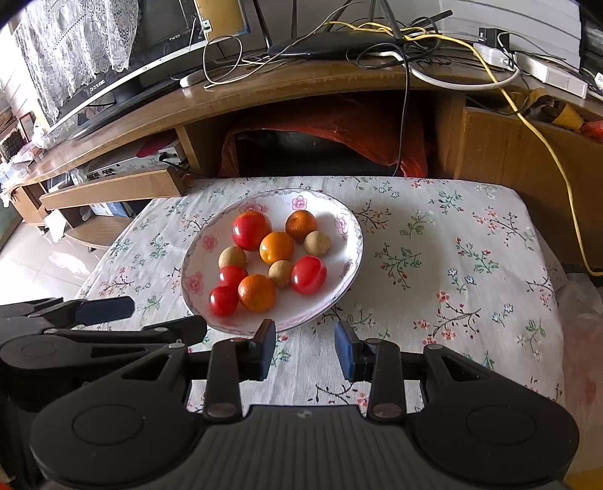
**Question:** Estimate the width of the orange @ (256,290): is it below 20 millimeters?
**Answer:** no

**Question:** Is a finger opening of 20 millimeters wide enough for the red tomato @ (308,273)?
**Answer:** no

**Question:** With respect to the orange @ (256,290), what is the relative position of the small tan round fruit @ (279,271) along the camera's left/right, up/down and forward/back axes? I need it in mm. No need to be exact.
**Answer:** 18 millimeters right; 16 millimeters up; 17 millimeters forward

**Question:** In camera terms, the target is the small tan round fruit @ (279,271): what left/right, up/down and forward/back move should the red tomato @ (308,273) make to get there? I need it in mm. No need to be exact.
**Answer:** 26 millimeters left; 1 millimeter up; 11 millimeters forward

